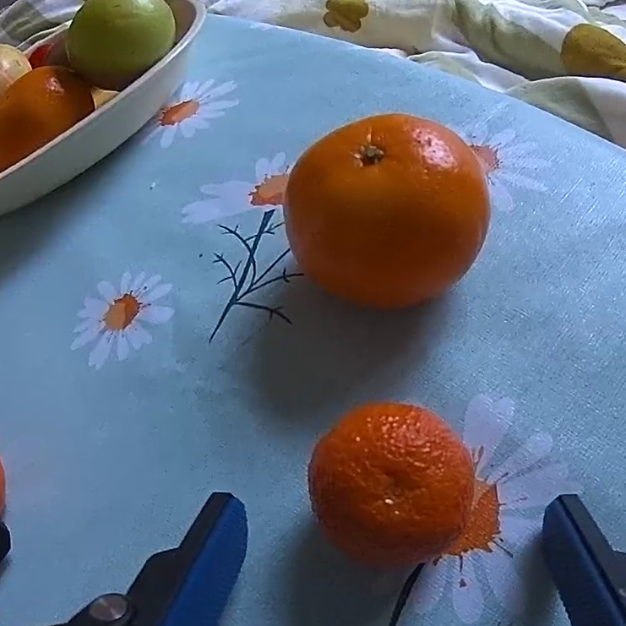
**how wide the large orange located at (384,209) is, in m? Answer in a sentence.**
Measured across, the large orange located at (384,209) comes to 0.055 meters.

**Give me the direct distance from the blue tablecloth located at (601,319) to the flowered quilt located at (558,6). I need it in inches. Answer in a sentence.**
The Euclidean distance from the blue tablecloth located at (601,319) to the flowered quilt located at (558,6) measures 24.1 inches.

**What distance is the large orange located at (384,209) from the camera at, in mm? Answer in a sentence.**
Along the camera's viewing axis, the large orange located at (384,209) is 121 millimeters out.

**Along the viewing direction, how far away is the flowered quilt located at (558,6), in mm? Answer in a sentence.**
Measured from the camera, the flowered quilt located at (558,6) is 524 millimeters away.

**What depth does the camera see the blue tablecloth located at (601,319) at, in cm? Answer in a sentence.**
The blue tablecloth located at (601,319) lies at roughly 14.8 centimeters from the camera.

